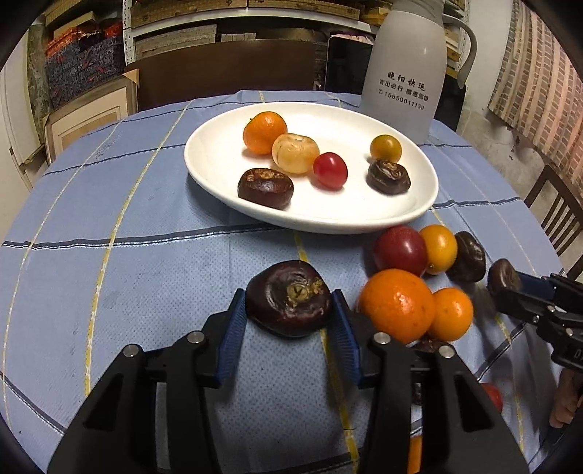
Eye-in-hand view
What gripper opening do I need for the dark brown wrinkled fruit located at (288, 298)?
A: 4.1 cm
B: 2.4 cm
Answer: A
Who's closer to the camera, the dark brown wrinkled fruit located at (288, 298) or the white plate located at (217, 157)?
A: the dark brown wrinkled fruit
B: the white plate
Answer: A
Depth of the blue striped cloth located at (116, 252) from the viewer?
A: 14.3 cm
B: 6.8 cm
Answer: A
